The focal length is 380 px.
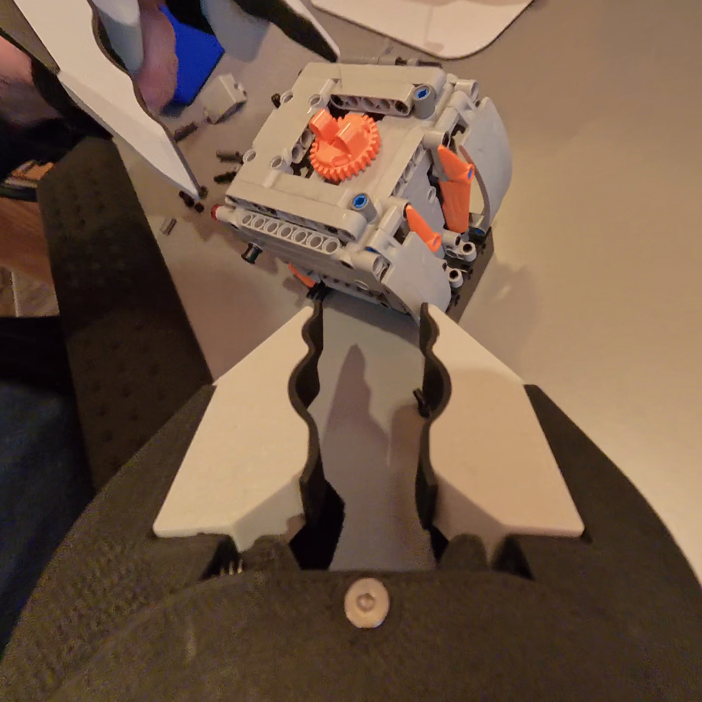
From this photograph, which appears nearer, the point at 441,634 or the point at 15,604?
the point at 441,634

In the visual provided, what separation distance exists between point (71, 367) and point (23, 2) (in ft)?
0.747

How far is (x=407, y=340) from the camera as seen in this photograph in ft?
0.732

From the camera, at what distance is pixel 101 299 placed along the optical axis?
1.035 feet

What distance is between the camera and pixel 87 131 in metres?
0.222

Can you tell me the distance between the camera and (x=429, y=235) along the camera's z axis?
142 millimetres

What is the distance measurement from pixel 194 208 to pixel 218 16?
158mm

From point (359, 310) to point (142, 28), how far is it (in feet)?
0.653

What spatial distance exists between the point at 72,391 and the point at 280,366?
11.03 inches

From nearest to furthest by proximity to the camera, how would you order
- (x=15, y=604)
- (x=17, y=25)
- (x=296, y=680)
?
(x=296, y=680), (x=17, y=25), (x=15, y=604)

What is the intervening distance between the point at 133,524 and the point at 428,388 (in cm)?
7.5

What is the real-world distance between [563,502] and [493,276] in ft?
0.561

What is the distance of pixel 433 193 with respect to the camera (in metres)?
0.149

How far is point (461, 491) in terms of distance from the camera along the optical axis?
0.067 m

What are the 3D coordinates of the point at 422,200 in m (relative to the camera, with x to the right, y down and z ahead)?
(0.029, -0.060, 0.146)

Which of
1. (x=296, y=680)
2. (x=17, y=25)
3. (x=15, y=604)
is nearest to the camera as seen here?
(x=296, y=680)

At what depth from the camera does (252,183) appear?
15.4 centimetres

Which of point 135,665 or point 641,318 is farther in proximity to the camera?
point 641,318

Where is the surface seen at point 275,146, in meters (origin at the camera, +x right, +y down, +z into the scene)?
(-0.030, -0.085, 0.156)

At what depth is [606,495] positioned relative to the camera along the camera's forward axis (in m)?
0.066

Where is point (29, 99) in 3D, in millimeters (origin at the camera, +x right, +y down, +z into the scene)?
(-192, -152, 235)

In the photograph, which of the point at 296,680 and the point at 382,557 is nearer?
the point at 296,680

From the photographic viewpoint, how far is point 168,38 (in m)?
0.227
